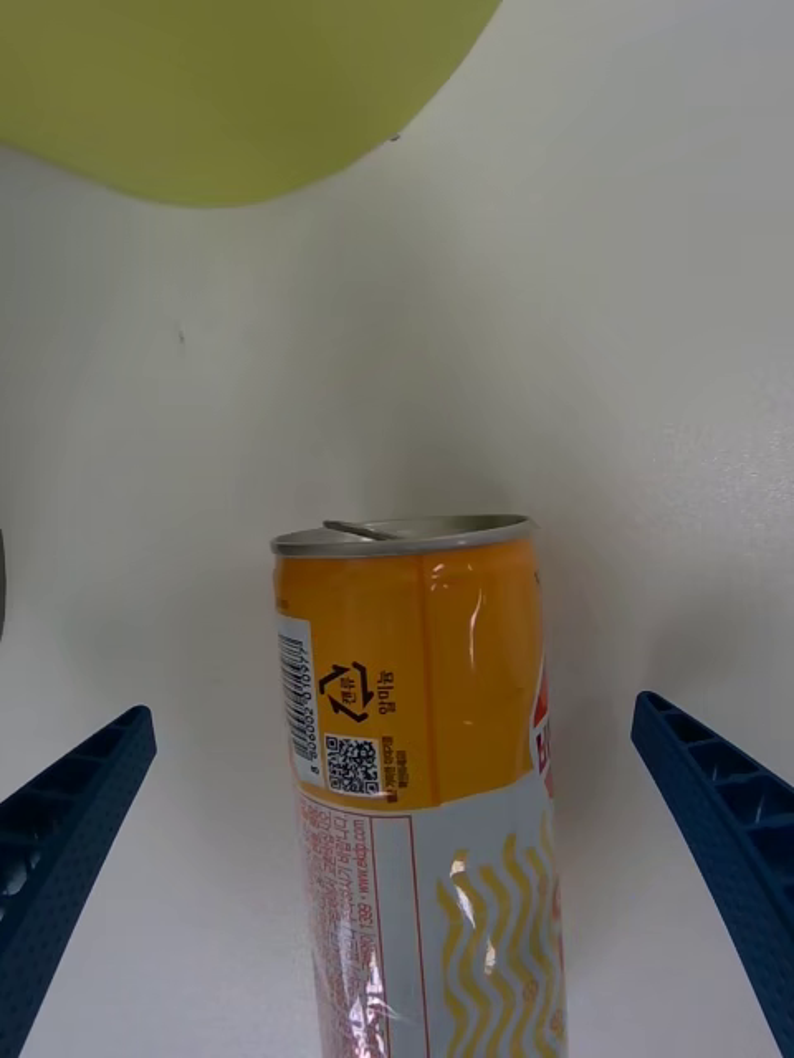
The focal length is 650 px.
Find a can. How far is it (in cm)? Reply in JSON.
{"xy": [420, 744], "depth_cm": 10.7}
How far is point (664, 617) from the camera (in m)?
0.143
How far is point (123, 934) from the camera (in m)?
0.198
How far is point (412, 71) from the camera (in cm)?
13.8
